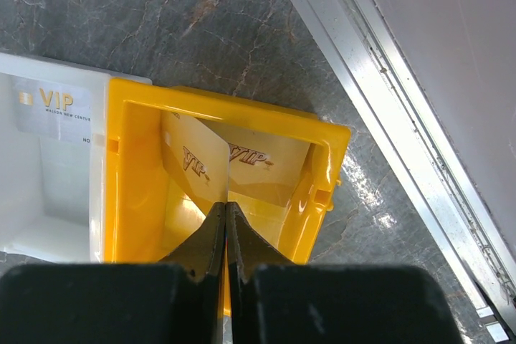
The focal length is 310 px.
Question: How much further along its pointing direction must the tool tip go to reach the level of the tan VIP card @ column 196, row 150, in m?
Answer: 0.035 metres.

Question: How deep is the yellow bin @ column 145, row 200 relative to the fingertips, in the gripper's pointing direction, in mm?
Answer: 37 millimetres.

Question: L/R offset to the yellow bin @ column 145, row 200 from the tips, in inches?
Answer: 2.2 inches left.

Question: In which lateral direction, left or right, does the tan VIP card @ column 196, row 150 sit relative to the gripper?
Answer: Left.

